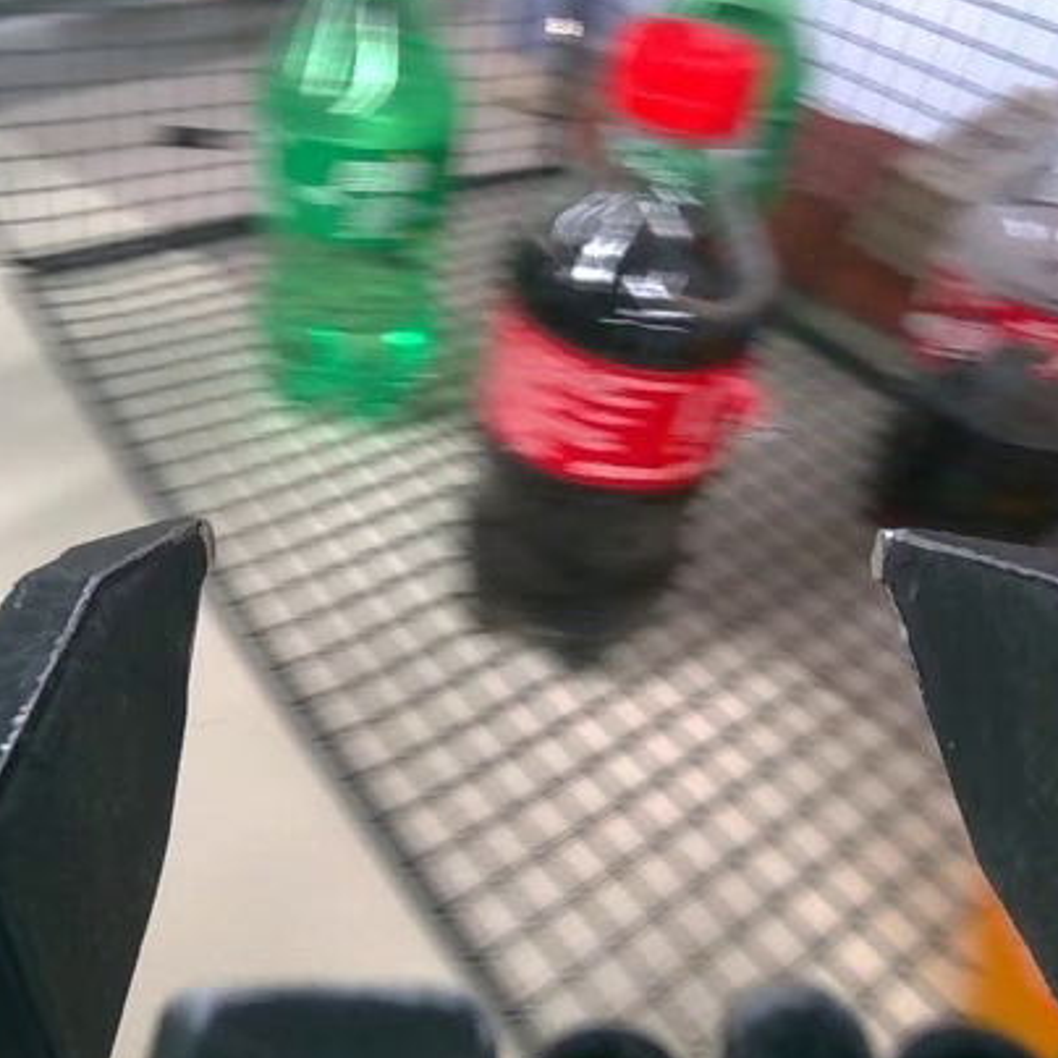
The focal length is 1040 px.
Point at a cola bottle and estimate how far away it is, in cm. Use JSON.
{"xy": [616, 391], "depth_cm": 23.5}
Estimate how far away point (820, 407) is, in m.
0.396
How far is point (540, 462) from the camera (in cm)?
26.1
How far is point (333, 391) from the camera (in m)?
0.350
